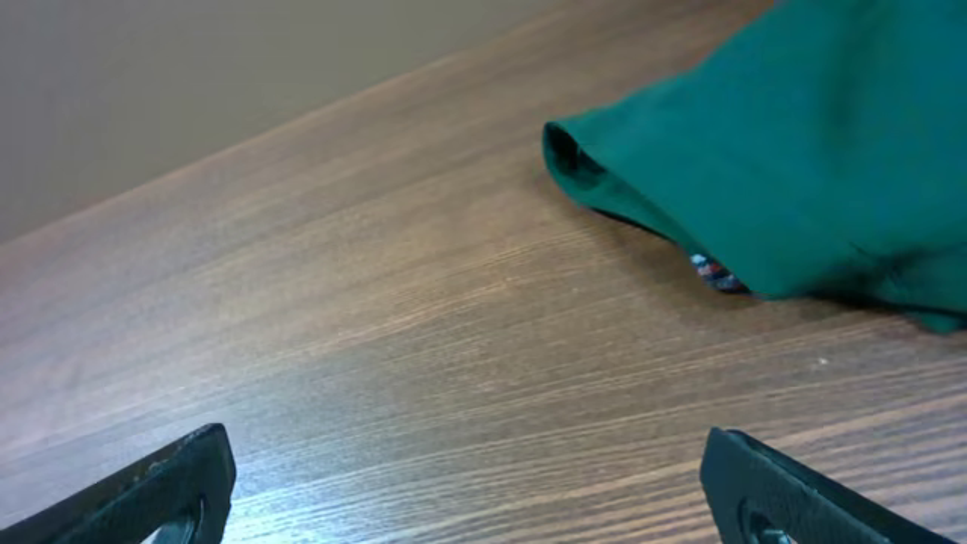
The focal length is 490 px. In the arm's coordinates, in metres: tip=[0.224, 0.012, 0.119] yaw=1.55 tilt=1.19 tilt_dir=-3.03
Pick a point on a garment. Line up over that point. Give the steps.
Garment: pixel (780, 157)
Going straight down, the gripper lands: below the picture
Error right in the picture ≈ 0.119 m
Error up in the picture ≈ 0.153 m
Picture right, in the arm's axes = (cos(yaw), sin(yaw)) = (cos(1.55), sin(1.55)) = (0.021, 1.000)
Picture up, in the arm's axes = (-sin(yaw), cos(yaw)) = (-1.000, 0.021)
Move = error right · picture right + error up · picture up = 0.119 · (0.021, 1.000) + 0.153 · (-1.000, 0.021) = (-0.151, 0.122) m
Goal = tip + move = (0.224, 0.012) + (-0.151, 0.122) = (0.073, 0.134) m
Length of the move = √((-0.151)² + 0.122²) = 0.194 m
Lined up before the move (within 0.02 m)? 0.194 ≥ 0.02, so no
